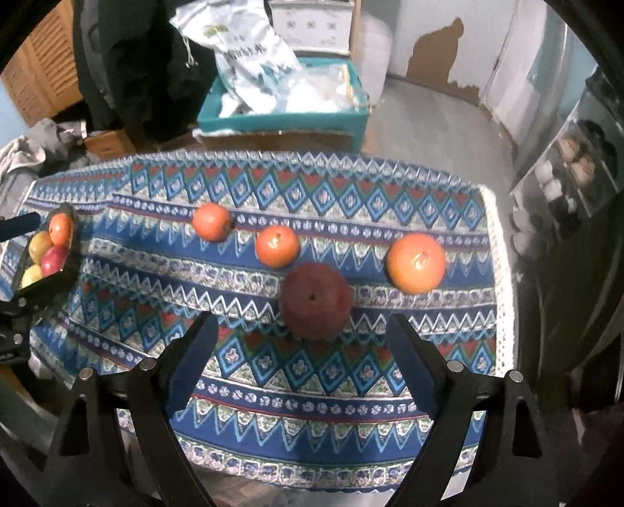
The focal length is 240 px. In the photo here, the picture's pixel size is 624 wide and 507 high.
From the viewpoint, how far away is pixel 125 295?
0.245 m

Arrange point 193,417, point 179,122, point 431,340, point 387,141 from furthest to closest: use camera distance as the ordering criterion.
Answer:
1. point 387,141
2. point 179,122
3. point 431,340
4. point 193,417

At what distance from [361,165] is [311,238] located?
121mm

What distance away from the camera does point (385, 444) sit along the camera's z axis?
176 mm

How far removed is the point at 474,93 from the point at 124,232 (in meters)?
1.890

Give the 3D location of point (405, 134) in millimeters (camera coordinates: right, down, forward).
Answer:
(451, -511, 890)

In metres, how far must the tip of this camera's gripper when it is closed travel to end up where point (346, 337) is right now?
0.131

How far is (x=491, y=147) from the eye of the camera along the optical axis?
35.34 inches

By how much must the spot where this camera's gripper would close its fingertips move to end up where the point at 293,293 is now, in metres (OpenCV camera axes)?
(-0.008, 0.000, 0.081)

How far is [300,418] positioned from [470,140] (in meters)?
1.323

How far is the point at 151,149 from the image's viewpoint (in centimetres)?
79.3

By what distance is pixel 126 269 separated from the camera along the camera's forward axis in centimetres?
25.7

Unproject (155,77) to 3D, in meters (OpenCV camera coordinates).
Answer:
(-0.386, -0.460, 0.418)

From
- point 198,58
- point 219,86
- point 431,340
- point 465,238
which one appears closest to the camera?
point 431,340

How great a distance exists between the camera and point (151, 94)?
0.442 m

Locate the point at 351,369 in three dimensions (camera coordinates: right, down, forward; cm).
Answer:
(5.1, 12.1, 22.4)

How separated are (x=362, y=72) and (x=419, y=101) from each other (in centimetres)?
46.3

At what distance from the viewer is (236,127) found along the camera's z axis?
422 mm

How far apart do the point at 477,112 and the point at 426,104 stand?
0.446 metres

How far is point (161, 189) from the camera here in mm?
305

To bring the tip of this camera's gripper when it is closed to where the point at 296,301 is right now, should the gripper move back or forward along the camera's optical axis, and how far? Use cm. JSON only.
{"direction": "forward", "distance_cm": 7.8}

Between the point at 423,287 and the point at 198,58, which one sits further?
the point at 198,58

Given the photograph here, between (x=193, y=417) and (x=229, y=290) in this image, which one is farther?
(x=229, y=290)

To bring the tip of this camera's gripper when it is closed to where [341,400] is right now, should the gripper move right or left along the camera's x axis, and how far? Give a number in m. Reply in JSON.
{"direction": "right", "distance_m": 0.039}

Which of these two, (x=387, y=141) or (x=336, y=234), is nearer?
(x=336, y=234)

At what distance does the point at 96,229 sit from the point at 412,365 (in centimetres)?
41.2

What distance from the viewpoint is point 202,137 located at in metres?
0.444
